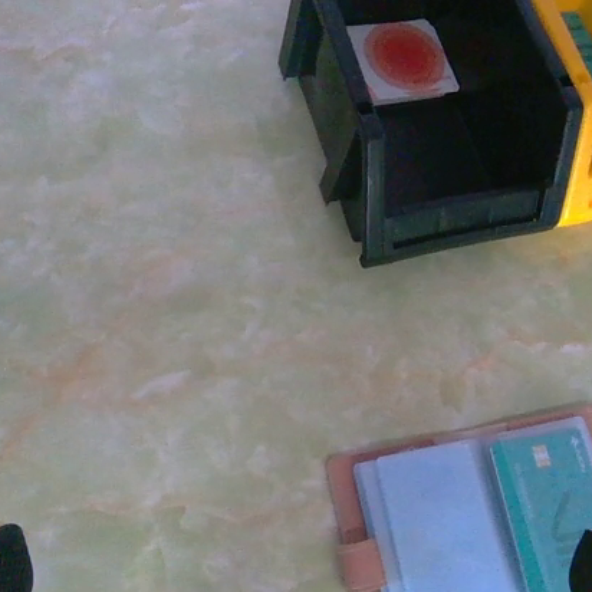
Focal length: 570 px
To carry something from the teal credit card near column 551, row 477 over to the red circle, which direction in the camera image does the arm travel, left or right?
left
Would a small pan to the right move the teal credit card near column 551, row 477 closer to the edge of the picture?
no
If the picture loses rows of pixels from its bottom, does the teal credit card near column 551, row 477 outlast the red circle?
no
